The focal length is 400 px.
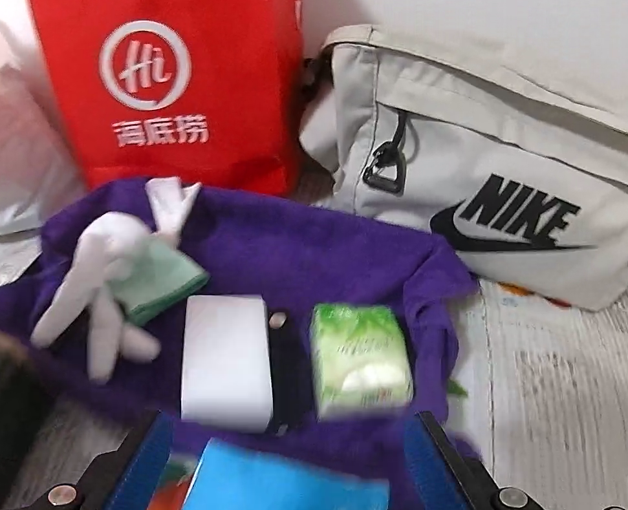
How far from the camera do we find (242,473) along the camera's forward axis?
0.151 m

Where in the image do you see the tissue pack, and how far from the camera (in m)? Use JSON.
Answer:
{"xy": [361, 368], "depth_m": 0.223}

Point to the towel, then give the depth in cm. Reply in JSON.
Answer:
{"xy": [345, 255], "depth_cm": 32.2}

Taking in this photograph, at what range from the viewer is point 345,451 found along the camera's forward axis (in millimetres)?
208

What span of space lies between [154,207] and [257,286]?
12.7cm

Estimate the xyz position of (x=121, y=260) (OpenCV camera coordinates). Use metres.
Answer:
(-0.141, 0.001, 0.270)

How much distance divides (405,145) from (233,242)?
16.7 cm

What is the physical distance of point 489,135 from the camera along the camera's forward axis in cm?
26.2

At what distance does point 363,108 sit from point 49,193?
1.100 ft

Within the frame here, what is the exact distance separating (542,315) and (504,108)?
173mm

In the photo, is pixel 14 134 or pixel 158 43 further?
pixel 14 134

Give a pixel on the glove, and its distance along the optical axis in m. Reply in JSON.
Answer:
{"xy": [99, 287], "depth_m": 0.253}

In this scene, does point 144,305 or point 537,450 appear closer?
point 537,450

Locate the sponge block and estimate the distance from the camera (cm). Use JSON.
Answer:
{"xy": [225, 361], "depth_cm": 21.4}

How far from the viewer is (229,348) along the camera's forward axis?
22.2 cm

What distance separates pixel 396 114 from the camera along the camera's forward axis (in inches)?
11.25

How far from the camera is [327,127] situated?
1.088 ft

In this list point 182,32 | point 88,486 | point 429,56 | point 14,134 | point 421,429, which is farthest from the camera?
point 14,134

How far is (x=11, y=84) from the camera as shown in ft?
1.032

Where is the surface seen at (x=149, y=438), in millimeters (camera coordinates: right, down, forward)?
(-41, 45, 84)

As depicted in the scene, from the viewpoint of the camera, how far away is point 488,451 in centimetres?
21.2

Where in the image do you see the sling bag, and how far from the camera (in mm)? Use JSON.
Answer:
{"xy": [506, 164], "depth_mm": 263}

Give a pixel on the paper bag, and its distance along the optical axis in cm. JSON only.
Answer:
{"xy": [170, 61], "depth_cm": 28.7}
